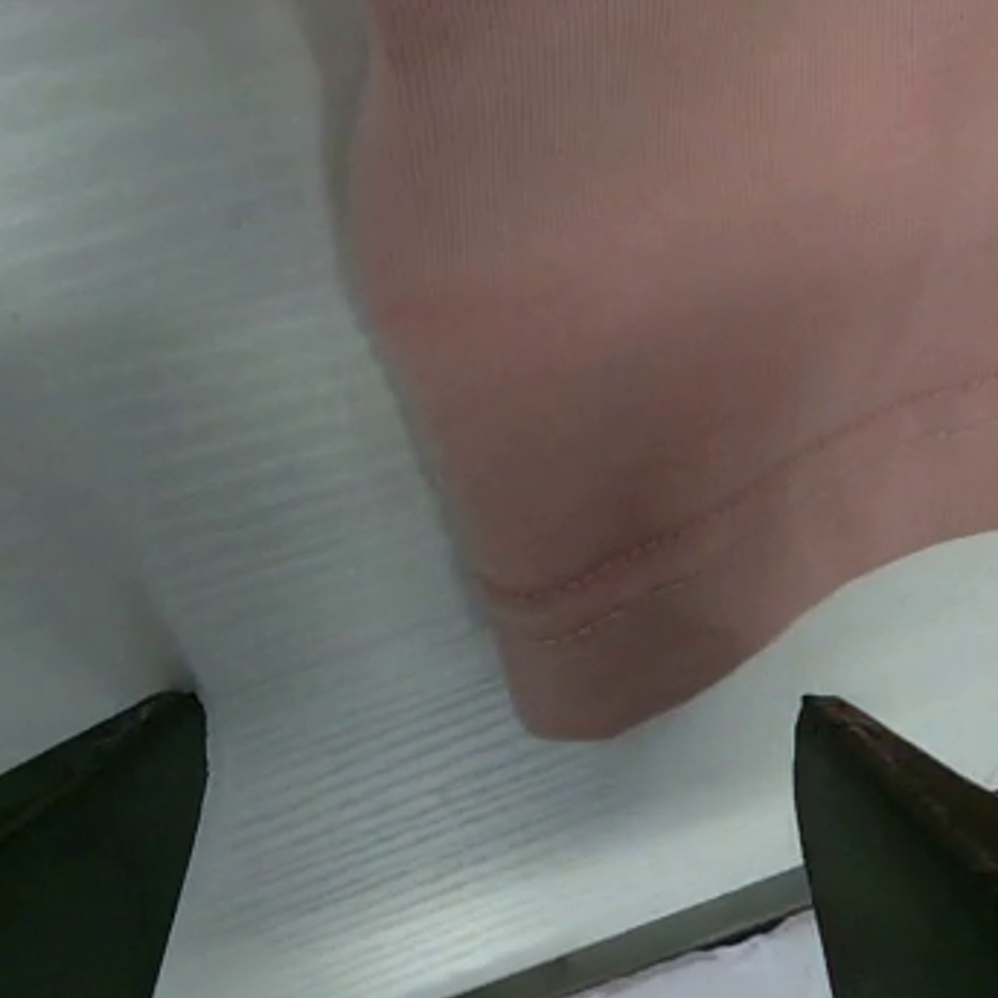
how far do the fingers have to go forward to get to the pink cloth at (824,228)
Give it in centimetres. ~3.3 centimetres.
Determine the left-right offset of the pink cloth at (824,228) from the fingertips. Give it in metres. Right: 0.038 metres.
